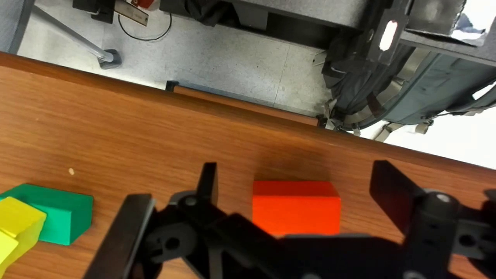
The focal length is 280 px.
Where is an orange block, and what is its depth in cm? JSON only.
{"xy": [295, 206], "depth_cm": 20.5}
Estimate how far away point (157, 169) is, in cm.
23.1
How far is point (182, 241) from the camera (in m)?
0.115
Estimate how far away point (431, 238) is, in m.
0.086
